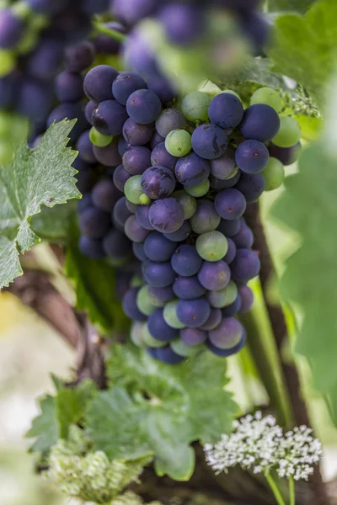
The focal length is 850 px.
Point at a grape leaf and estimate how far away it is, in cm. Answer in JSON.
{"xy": [162, 408], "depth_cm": 46.4}
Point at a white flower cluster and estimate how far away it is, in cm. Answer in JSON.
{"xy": [265, 449], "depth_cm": 40.7}
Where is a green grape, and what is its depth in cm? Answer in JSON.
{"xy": [273, 174], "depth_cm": 37.5}
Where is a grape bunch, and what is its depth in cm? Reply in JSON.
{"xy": [180, 204], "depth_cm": 35.8}
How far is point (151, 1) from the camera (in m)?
0.260
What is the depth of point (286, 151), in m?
0.381
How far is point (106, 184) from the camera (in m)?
0.398
